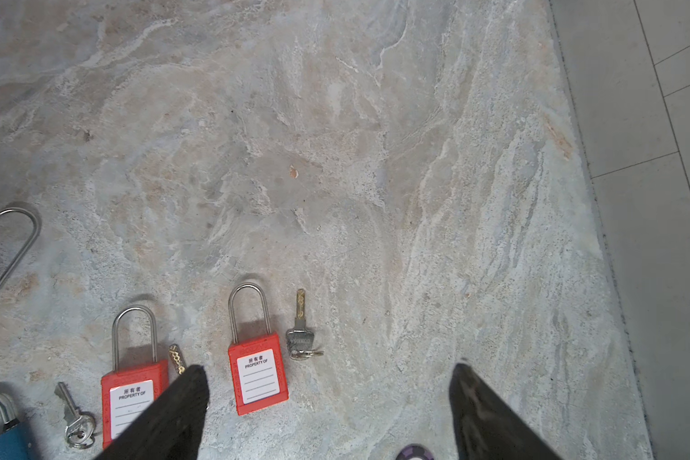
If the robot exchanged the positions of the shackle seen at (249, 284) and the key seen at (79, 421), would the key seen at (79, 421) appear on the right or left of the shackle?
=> right
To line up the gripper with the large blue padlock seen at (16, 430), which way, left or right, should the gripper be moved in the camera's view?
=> left
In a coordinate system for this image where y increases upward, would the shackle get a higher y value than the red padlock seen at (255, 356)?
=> yes
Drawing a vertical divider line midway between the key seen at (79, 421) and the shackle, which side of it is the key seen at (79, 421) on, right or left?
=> left
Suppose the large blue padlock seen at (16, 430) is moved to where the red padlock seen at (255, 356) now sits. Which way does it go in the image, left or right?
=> right
